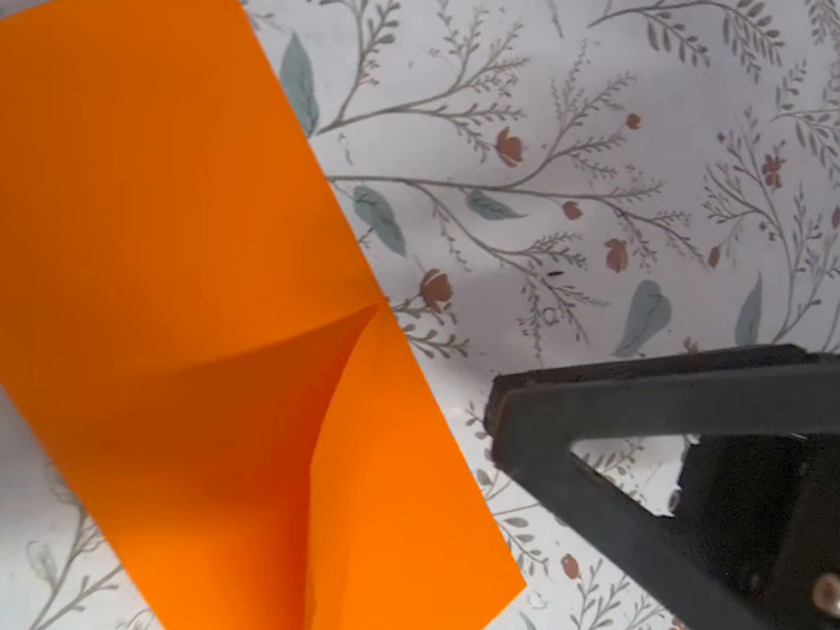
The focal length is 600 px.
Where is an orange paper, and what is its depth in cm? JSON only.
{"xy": [139, 256], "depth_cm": 15.2}
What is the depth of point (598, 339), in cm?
21.5
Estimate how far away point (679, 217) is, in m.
0.231
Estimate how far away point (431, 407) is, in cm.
18.7
